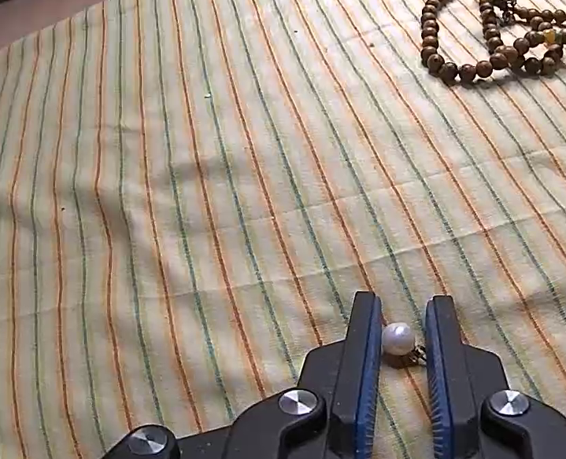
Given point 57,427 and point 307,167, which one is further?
point 307,167

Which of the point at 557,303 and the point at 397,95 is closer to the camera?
the point at 557,303

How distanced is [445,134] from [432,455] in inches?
4.00

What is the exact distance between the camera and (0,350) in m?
0.129

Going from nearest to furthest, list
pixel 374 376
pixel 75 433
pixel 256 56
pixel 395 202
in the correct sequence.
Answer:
1. pixel 374 376
2. pixel 75 433
3. pixel 395 202
4. pixel 256 56

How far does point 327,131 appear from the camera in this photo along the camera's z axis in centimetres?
15.9

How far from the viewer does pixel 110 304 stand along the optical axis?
134mm

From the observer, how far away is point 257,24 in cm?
19.7

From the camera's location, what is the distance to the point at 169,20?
0.678 ft

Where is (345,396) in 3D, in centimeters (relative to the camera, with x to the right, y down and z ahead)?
(1.0, 3.0, 8.4)

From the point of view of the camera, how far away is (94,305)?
0.441 feet

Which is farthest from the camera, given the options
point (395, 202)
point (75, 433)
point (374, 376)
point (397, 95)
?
point (397, 95)

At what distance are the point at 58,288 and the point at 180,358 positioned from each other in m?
0.047

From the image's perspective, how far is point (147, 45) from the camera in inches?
7.76

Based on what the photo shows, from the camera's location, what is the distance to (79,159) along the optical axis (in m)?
0.165

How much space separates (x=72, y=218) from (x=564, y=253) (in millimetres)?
154

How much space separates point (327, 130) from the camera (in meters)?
0.159

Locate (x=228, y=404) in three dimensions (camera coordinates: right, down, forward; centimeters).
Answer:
(-1.5, 4.3, 11.6)

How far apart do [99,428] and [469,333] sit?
0.101m

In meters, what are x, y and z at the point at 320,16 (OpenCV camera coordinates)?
(0.014, -0.092, 0.196)

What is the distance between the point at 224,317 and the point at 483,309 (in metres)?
0.069

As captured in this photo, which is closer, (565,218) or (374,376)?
(374,376)
